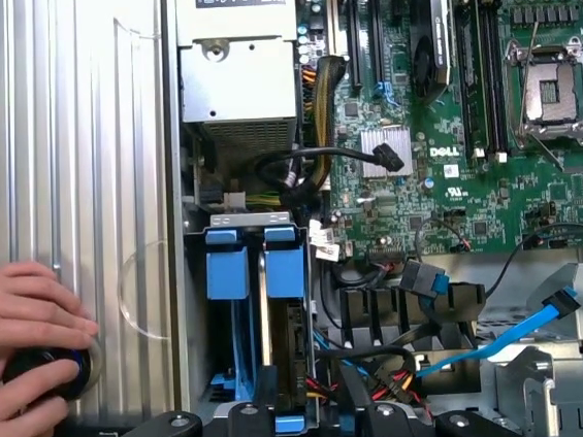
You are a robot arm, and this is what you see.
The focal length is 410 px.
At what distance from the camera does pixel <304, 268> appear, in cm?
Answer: 23.3 cm.
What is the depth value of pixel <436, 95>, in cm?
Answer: Somewhere near 32.9 cm.
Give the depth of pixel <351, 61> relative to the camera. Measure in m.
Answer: I'd say 0.376 m.
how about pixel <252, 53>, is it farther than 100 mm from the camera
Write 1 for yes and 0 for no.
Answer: 1
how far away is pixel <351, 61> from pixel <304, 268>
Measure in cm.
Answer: Close to 22.9 cm.
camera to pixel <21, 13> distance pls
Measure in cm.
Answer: Close to 40.0 cm.
